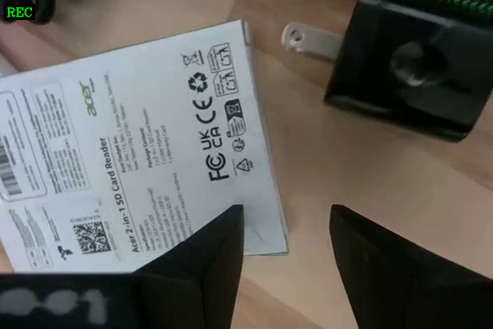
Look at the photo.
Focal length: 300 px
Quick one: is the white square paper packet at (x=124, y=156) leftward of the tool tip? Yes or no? yes
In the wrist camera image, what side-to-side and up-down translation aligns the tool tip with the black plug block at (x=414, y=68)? 2.8 cm right, 5.4 cm up
